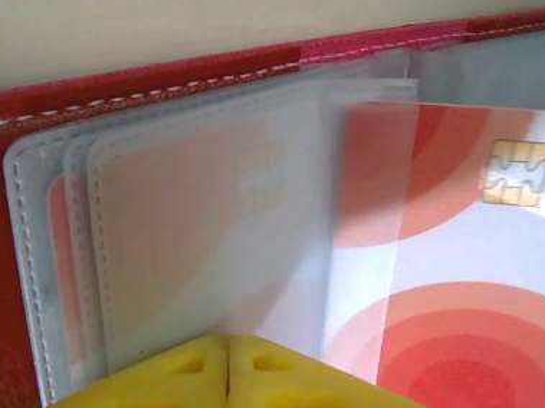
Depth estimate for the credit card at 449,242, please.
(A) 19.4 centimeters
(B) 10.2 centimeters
B
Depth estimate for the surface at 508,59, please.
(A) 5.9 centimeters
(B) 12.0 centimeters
B
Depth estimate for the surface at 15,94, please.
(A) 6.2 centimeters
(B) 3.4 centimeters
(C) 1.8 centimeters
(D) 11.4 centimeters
A
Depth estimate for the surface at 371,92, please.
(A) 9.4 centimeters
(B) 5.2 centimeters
A
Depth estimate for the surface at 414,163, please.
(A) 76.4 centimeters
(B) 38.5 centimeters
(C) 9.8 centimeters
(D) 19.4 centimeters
C
